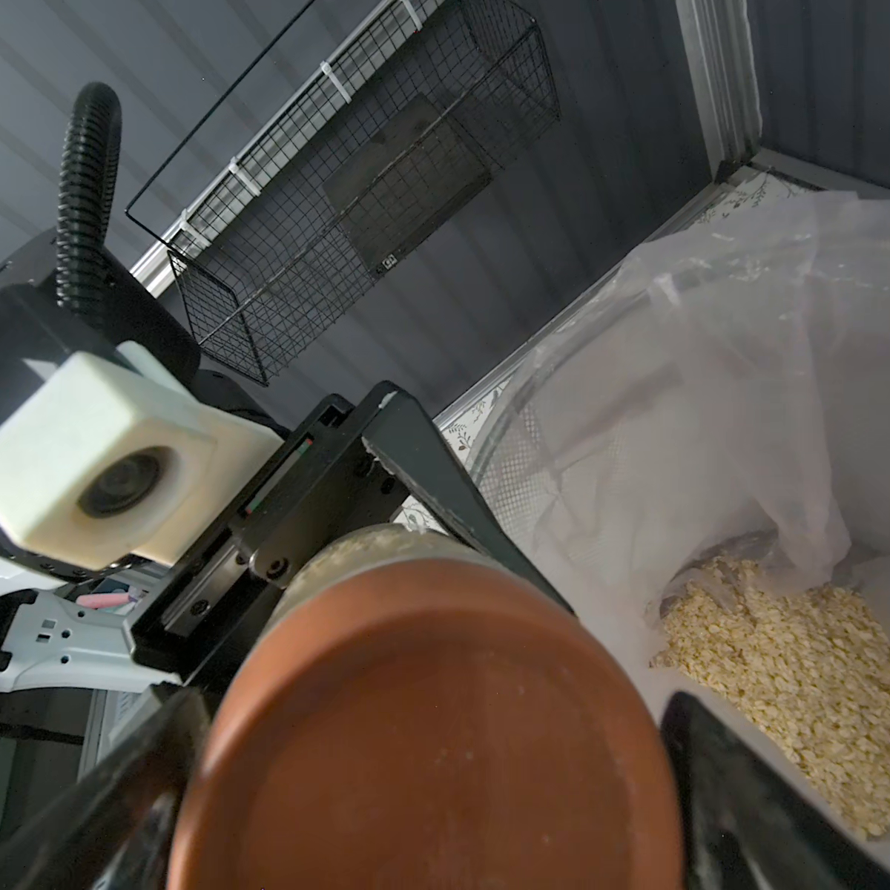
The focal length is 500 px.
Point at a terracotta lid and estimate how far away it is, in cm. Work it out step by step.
Position in the image: (434, 746)
Edge pixels: (213, 724), (652, 722)
Size in the image = √((652 − 213)² + (724 − 722)²) = 439 px
Real size ≈ 6.3 cm
Distance from the camera = focal length × real size ÷ size in the image = 500 × 6.3 ÷ 439 = 7.2 cm
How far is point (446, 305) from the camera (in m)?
0.679
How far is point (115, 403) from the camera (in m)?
0.095
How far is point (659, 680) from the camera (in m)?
0.412
